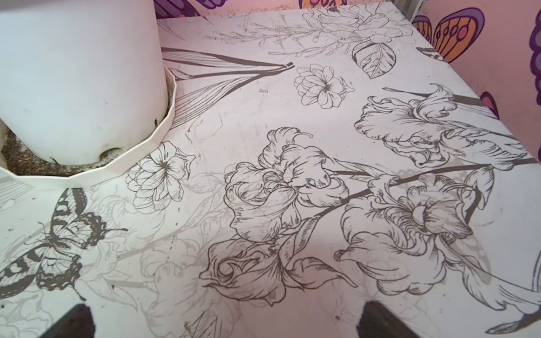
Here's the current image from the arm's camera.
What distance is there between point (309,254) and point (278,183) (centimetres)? 5.4cm.
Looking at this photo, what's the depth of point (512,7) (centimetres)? 31.3cm.
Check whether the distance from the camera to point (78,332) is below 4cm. No.
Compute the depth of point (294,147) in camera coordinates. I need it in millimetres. 241mm.
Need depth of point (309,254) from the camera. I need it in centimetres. 18.9cm.
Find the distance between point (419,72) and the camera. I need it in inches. 12.4in.
